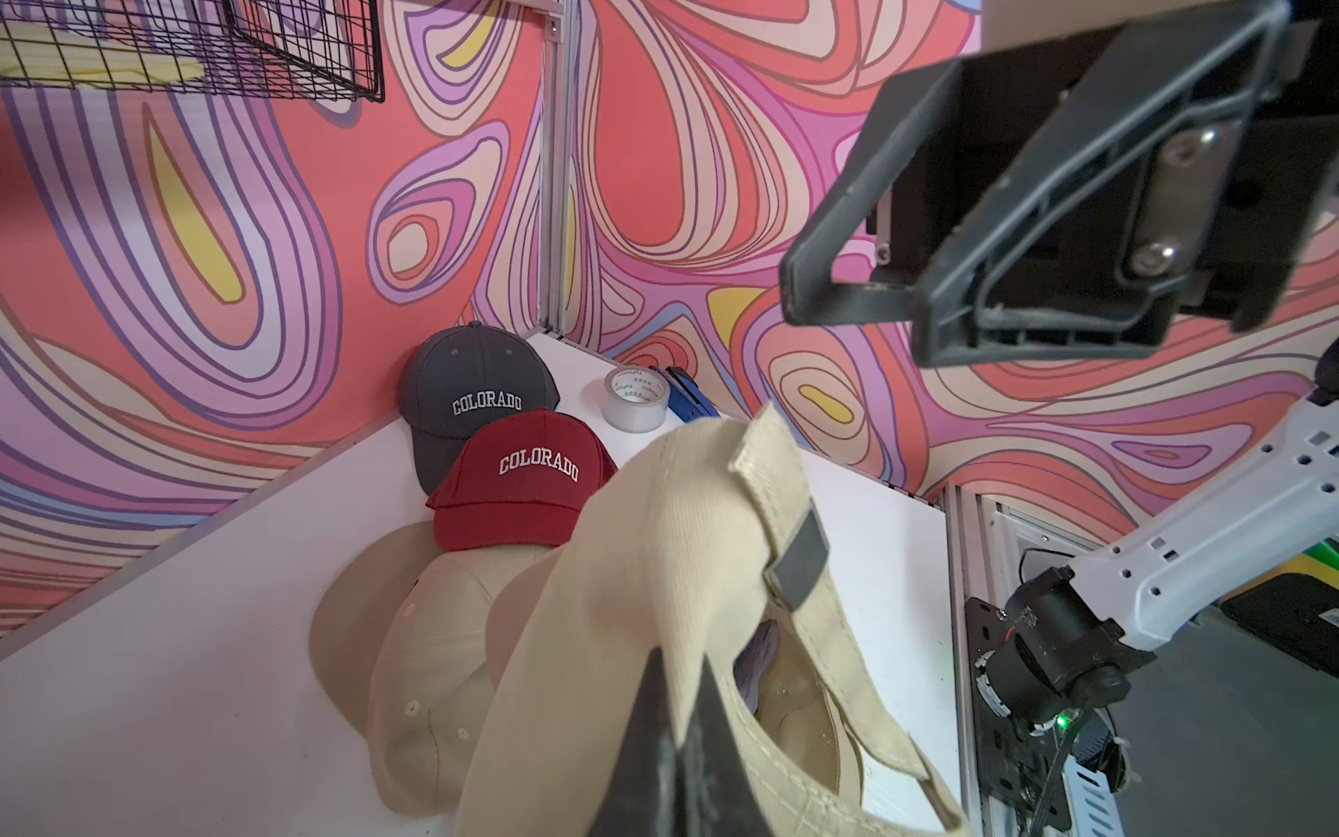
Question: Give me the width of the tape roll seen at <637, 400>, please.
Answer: About 10 centimetres.

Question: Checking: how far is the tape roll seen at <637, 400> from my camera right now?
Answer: The camera is 70 centimetres from the tape roll seen at <637, 400>.

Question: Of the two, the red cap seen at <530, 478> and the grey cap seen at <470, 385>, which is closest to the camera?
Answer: The red cap is closer.

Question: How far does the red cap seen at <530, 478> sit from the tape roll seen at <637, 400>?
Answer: Approximately 27 centimetres.

